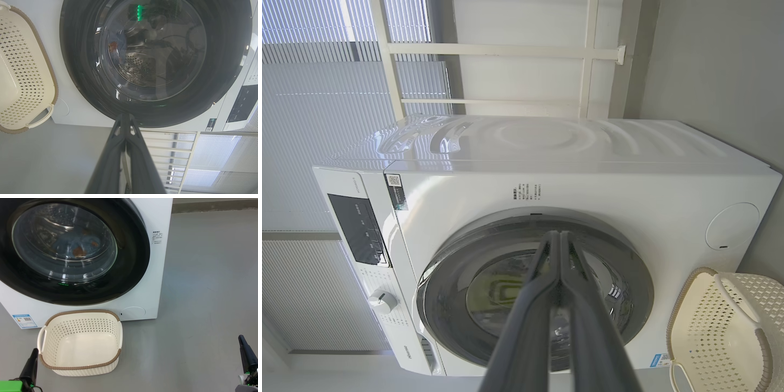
### Please estimate how far the surface at 492,173 lies from the surface at 375,175. (Unit: centimetres)
17.7 cm

### What distance separates the washing machine door seen at 459,304 from the white washing machine seen at 584,185? (Unit: centimetres)
34.4 cm

### Which one is closer up, the washing machine door seen at 459,304 or the white washing machine seen at 584,185?
The white washing machine

### Tell me how far it is between the surface at 479,310 and the surface at 644,29. (Unit: centimetres)
99.2 cm

### Give me the range from the camera to the surface at 378,152. (Unit: centimetres)
48.6 cm

### Please give distance of the surface at 737,17 from the surface at 378,152. (Unit: centimetres)
75.7 cm

